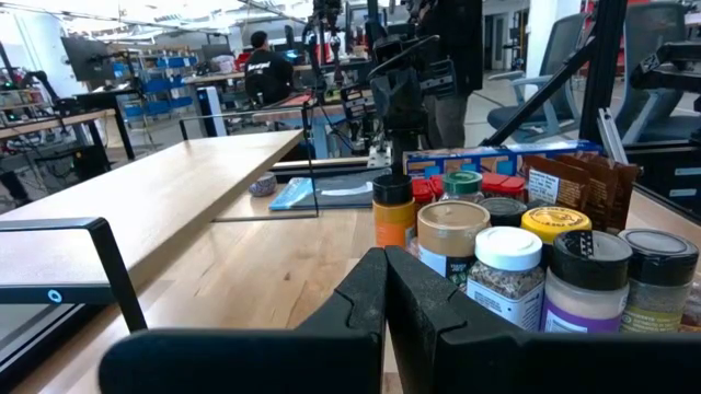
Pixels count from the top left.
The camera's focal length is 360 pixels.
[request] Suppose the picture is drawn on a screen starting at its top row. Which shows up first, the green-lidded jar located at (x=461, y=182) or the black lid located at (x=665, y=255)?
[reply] the green-lidded jar
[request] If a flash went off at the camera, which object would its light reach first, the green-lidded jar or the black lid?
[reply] the black lid
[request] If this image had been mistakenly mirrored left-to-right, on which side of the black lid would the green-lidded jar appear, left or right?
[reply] right
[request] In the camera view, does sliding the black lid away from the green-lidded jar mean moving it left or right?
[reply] right
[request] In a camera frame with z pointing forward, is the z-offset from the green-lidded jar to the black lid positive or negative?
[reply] negative
